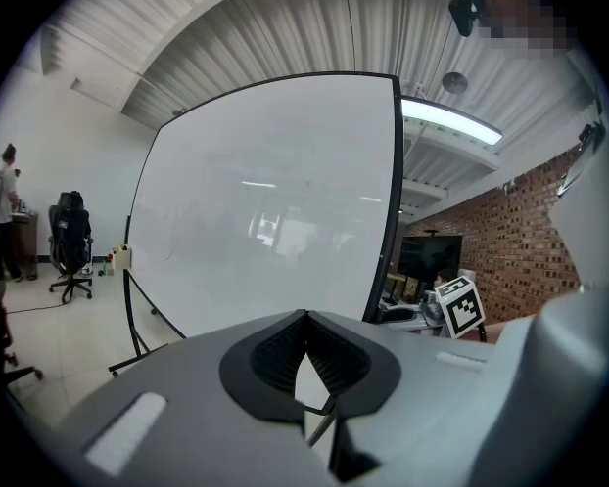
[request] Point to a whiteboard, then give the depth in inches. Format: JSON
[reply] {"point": [273, 210], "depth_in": 11}
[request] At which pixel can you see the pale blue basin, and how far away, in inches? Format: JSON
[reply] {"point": null, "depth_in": null}
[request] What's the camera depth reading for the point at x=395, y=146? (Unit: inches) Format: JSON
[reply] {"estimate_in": 9}
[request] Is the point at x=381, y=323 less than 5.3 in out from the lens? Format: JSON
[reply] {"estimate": false}
